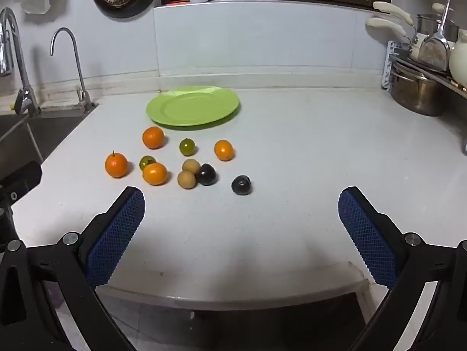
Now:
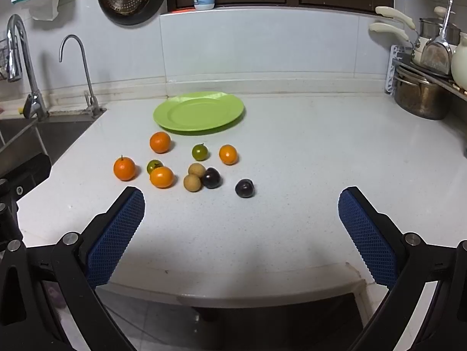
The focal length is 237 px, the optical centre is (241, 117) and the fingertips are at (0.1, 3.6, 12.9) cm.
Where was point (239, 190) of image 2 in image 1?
[236, 187]
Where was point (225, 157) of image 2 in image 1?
[221, 152]
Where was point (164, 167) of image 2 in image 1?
[157, 164]
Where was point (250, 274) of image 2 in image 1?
[249, 275]
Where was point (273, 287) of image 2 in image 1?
[274, 289]
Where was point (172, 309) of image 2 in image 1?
[168, 310]
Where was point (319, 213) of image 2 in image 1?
[319, 211]
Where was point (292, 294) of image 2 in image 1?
[294, 295]
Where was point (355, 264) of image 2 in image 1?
[357, 263]
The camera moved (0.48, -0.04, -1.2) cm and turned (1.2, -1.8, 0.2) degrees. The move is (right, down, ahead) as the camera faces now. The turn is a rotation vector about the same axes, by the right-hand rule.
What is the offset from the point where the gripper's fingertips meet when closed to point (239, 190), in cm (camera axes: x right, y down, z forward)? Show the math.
Same point in image 1: (236, 187)
Lens distortion: small
With the camera's turn undone = (236, 187) rotated by (-1.2, 1.8, -0.2) degrees = (244, 192)
Shift in x = 244 - 239 = 5 px, too small to triangulate
Depth ≈ 31.6 cm
Right of the camera ≈ -0.3 cm
Down from the camera ≈ 10.0 cm
From the fingertips = (right, down, depth) - fingertips = (-0.3, 10.0, 31.6) - (0.1, 3.6, 12.9) = (-0.4, 6.4, 18.7) cm
Would the fingertips close on that exact spot? no
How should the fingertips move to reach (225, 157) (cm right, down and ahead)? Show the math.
Same point in image 1: (221, 152)
Lens distortion: small
With the camera's turn undone = (221, 152) rotated by (-1.2, 1.8, -0.2) degrees = (229, 157)
Shift in x = 229 - 225 = 4 px, too small to triangulate
Depth ≈ 38.3 cm
Right of the camera = (x - centre x) · depth / focal length = (225 - 241) · 38.3 / 237 = -2.6 cm
Down from the camera = (y - centre y) · depth / focal length = (157 - 117) · 38.3 / 237 = 6.5 cm
From the fingertips = (right, down, depth) - fingertips = (-2.6, 6.5, 38.3) - (0.1, 3.6, 12.9) = (-2.7, 2.9, 25.4) cm
Would the fingertips close on that exact spot? no
